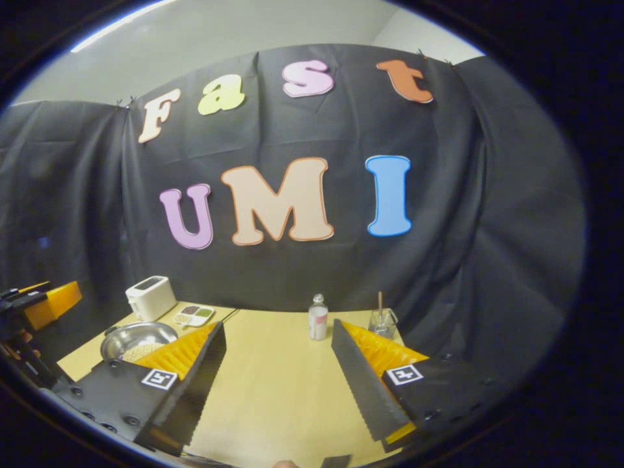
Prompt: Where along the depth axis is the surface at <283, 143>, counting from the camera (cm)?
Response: about 66.0 centimetres

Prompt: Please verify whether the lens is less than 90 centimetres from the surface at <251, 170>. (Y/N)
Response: Y

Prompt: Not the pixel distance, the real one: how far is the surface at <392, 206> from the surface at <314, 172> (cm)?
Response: about 29.5 centimetres

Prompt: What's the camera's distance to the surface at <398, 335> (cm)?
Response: about 58.3 centimetres

